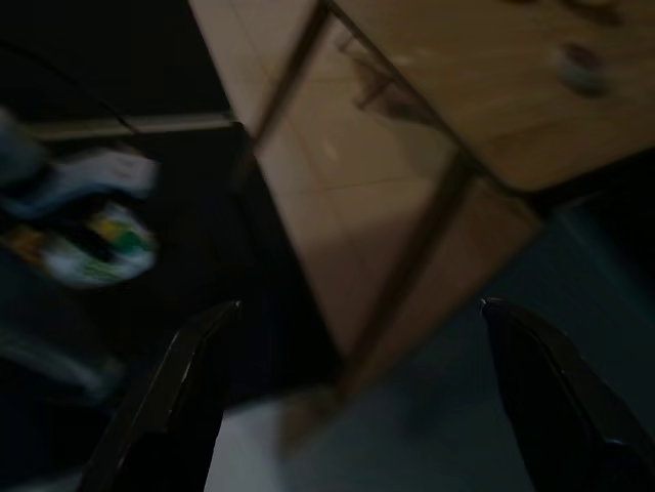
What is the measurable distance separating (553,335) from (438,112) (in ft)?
1.257

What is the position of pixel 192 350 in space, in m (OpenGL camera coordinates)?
(-0.026, -0.021, -0.081)

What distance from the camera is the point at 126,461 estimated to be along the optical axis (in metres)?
0.063

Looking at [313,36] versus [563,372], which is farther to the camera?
[313,36]

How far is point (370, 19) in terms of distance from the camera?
1.694ft

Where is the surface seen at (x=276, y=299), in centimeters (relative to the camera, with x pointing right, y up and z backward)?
(-12.5, -14.3, -100.9)

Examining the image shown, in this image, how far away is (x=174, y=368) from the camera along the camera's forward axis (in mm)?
77

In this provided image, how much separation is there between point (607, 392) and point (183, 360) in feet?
0.255

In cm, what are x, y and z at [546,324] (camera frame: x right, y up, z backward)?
(4.7, -1.8, -9.0)

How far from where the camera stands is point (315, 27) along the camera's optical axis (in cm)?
70.7

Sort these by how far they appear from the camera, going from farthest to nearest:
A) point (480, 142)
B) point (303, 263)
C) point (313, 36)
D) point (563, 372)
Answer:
1. point (303, 263)
2. point (313, 36)
3. point (480, 142)
4. point (563, 372)

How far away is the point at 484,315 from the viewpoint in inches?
4.20

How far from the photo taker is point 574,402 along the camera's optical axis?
2.84 inches

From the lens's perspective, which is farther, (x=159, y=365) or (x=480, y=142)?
(x=480, y=142)

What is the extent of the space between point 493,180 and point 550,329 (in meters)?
0.341

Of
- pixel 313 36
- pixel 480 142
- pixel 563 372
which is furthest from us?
pixel 313 36

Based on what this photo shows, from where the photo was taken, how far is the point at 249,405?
878 mm

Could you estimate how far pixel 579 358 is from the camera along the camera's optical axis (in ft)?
0.267

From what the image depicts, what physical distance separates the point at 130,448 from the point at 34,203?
45.0 cm

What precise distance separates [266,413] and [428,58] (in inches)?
29.15

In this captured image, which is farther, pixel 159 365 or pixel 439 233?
pixel 439 233

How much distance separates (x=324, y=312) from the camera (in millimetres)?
1025
